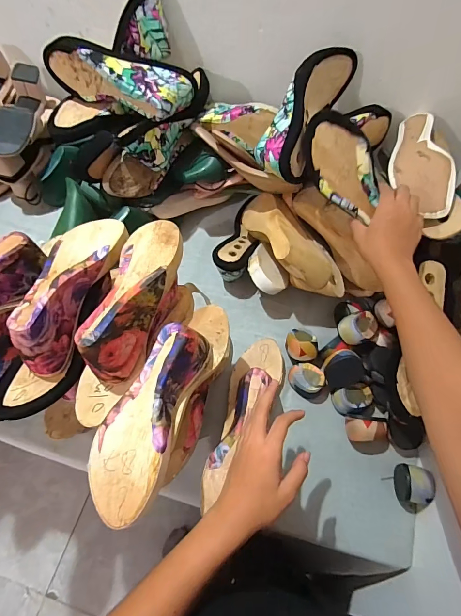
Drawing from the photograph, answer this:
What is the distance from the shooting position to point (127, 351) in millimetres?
428

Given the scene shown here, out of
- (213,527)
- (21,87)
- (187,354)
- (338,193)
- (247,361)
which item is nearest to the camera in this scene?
(213,527)

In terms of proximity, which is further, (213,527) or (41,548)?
(41,548)

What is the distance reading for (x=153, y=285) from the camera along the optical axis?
42.0 centimetres

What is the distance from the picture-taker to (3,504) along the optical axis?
1.17 m

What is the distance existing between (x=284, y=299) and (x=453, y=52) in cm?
50.1

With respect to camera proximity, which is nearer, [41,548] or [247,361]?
[247,361]

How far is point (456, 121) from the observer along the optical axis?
23.74 inches

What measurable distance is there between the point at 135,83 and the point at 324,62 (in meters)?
0.29

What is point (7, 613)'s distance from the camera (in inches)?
41.23

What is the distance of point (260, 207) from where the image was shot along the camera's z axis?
0.62m

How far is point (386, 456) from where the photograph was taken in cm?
54.7

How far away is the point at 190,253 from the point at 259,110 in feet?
0.97

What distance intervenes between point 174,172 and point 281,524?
648 mm

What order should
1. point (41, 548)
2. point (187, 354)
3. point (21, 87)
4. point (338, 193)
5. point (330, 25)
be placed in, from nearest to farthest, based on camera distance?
point (187, 354) < point (338, 193) < point (330, 25) < point (21, 87) < point (41, 548)

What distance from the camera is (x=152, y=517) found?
47.21 inches

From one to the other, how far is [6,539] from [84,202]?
3.884 feet

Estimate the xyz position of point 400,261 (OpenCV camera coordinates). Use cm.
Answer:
(20.8, -5.7, 41.0)

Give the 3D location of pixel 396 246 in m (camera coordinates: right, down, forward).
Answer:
(0.210, -0.078, 0.424)

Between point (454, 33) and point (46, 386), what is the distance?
0.85m

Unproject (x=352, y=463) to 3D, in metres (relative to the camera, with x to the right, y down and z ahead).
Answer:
(0.197, 0.251, 0.542)

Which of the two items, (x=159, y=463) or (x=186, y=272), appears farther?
(x=186, y=272)

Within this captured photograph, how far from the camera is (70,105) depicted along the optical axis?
57.5 centimetres
